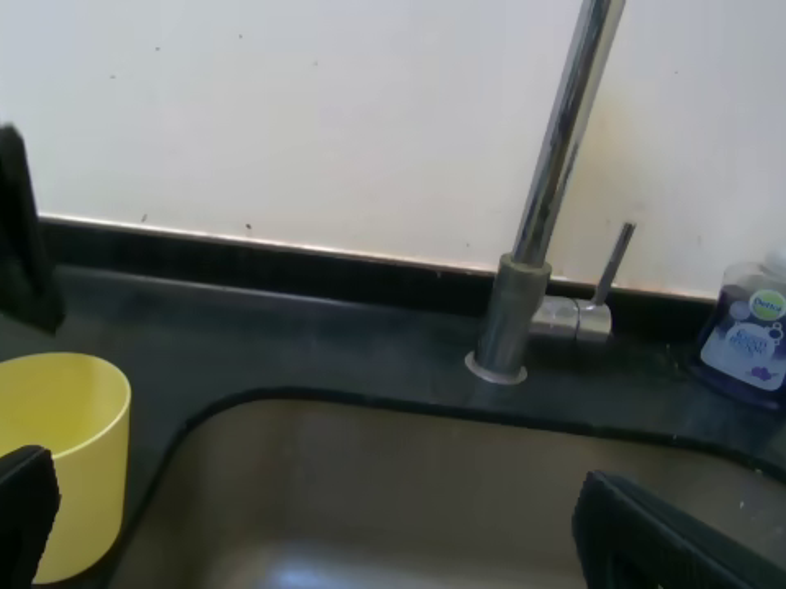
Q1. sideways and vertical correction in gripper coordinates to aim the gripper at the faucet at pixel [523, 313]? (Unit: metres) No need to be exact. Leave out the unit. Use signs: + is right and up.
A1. [0.16, -0.13]

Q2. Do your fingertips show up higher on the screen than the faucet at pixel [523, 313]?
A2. no

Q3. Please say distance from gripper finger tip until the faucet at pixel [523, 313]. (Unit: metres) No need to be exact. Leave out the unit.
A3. 0.36

